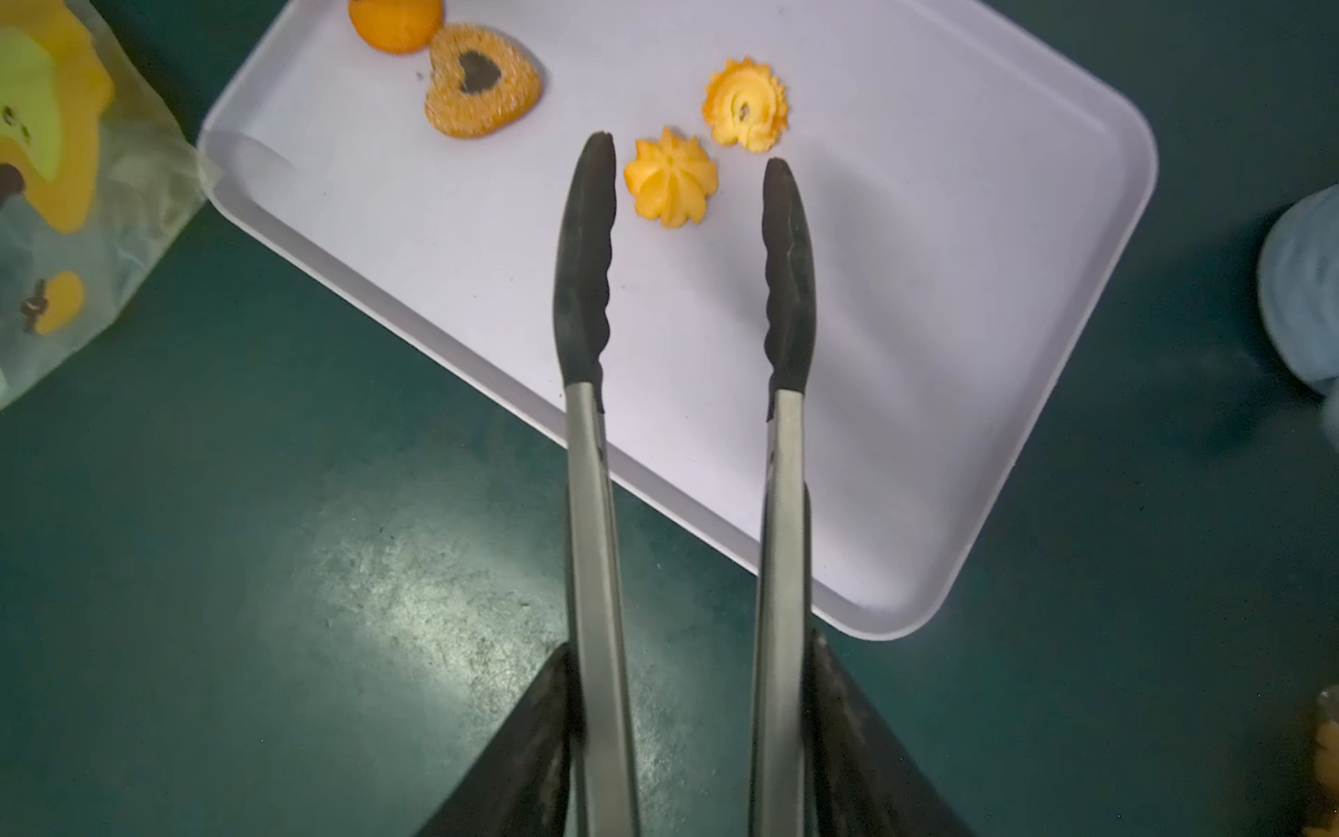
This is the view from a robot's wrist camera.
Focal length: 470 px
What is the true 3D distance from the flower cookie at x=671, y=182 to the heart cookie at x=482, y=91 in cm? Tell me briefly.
My estimate is 10.3 centimeters.
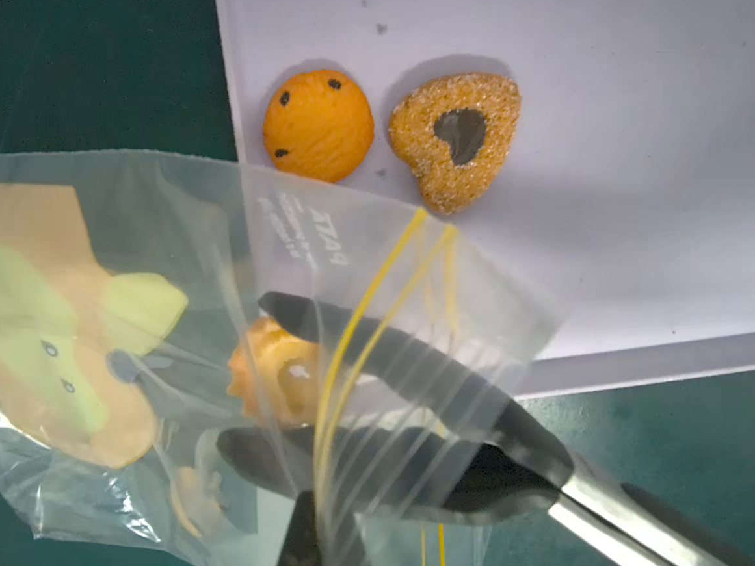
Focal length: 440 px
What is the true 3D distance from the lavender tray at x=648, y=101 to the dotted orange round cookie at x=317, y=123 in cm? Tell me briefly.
My estimate is 13.7 centimeters.
